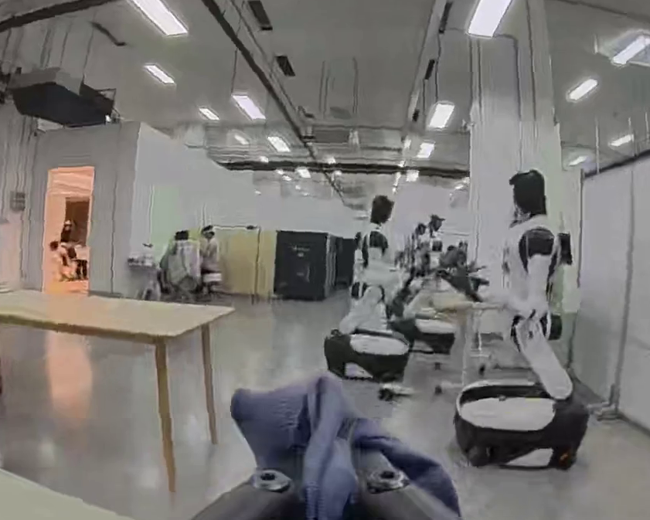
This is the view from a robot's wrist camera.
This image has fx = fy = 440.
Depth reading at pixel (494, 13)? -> 11.6 ft.
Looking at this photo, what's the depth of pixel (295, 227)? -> 27.4 ft.
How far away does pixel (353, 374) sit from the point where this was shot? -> 11.6 ft.
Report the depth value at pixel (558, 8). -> 17.9 ft.
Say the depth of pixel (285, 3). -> 21.2 ft.
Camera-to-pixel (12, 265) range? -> 21.6 ft.
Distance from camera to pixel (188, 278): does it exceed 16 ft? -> Yes.
